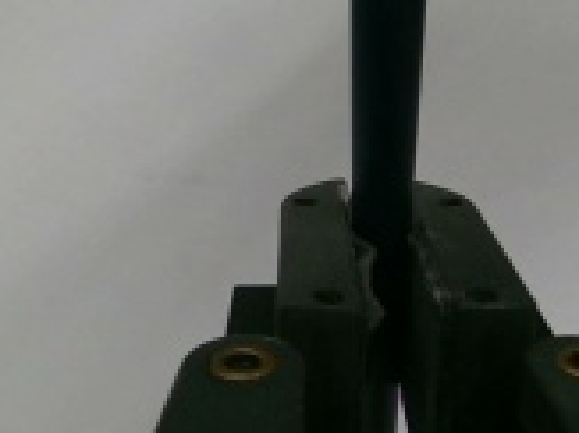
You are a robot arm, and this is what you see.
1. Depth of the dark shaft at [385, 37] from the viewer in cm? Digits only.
8.3
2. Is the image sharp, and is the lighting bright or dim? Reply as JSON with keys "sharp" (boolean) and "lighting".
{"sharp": false, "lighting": "dim"}
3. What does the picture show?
A dark gripper with two jaws on either side of an upright dark rod, against a plain grey background.
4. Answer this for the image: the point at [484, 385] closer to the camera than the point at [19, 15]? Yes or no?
Yes.
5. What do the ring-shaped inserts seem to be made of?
Brass-coloured metal
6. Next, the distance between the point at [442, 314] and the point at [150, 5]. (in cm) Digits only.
18.4
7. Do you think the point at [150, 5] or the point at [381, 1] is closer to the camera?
point at [381, 1]
